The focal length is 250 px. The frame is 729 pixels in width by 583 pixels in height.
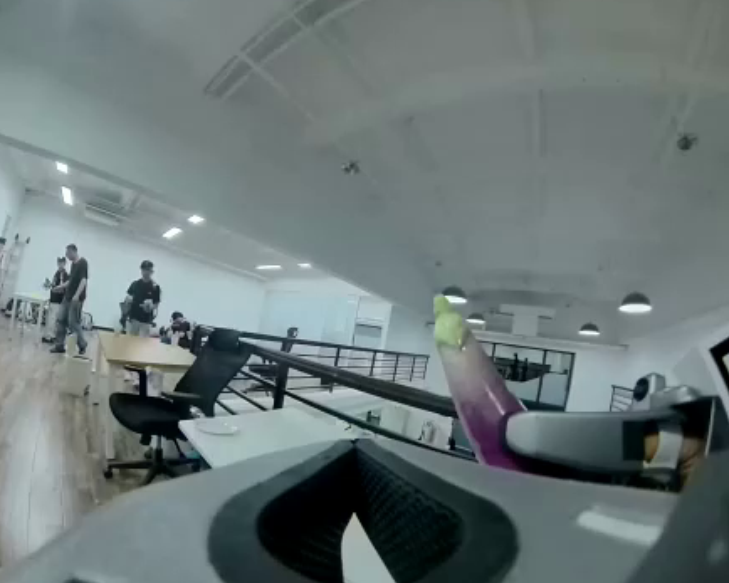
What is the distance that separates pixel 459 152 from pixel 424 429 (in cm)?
767.0

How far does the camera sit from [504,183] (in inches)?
132.89

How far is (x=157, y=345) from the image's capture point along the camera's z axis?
198.9 centimetres

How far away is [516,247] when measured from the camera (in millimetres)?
4704

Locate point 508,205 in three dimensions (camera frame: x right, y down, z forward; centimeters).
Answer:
(230.3, -140.8, 375.0)

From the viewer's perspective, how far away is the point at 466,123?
2655 millimetres

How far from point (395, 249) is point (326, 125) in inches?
119.60

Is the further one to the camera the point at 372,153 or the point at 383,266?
the point at 383,266

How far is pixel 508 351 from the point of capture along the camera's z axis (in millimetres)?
7242

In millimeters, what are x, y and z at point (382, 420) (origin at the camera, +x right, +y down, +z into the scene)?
(604, 4187, 7569)

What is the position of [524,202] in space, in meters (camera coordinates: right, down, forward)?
(2.518, -1.439, 3.591)

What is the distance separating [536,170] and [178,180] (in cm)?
430.0

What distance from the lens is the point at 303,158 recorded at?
326.7cm

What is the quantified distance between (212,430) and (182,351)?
68.99 inches

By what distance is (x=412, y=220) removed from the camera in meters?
4.531

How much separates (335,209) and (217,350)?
288.0cm

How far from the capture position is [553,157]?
107.21 inches

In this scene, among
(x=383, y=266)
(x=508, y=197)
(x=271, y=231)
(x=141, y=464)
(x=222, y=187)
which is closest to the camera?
(x=141, y=464)

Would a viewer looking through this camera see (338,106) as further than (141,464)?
Yes

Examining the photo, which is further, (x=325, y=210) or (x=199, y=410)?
(x=325, y=210)

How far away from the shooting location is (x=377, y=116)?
2664 mm

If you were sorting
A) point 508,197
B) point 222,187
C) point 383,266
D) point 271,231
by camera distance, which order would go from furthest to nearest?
point 383,266 → point 508,197 → point 271,231 → point 222,187

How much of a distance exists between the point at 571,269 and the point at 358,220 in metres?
4.833
